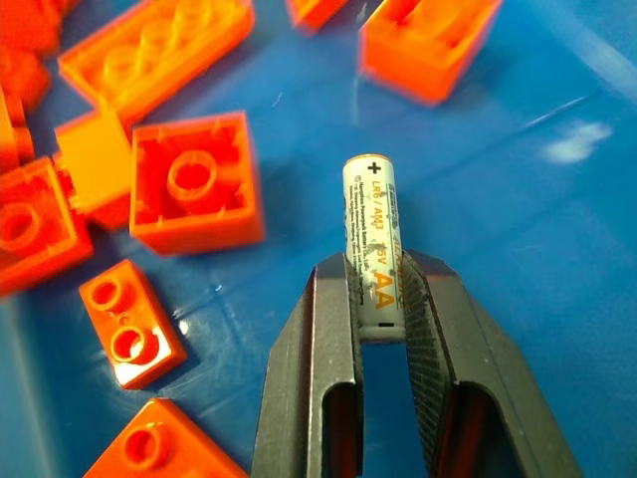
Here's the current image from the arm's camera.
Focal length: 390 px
Give me the depth of the battery at (375, 250). Measure in mm. Format: JSON
Answer: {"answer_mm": 98}
How far is point (562, 22) from where the picture was taken in mm? Format: JSON
Answer: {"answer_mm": 148}
Find the depth of point (314, 71). Measure in mm. Format: JSON
Answer: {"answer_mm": 151}
Depth of point (455, 313) from the viewer in mm? Format: JSON
Answer: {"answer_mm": 70}
At what distance from the camera does point (508, 138) appear in mm? Format: JSON
Answer: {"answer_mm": 132}
What's the 3D distance the battery at (375, 250) to point (562, 22) in mm? Format: JSON
Answer: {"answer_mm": 127}
What distance separates point (446, 167) from the camera in mm? Format: JSON
Answer: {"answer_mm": 130}
i need the depth for point (213, 355)
Measure in mm. Format: JSON
Answer: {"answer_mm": 112}
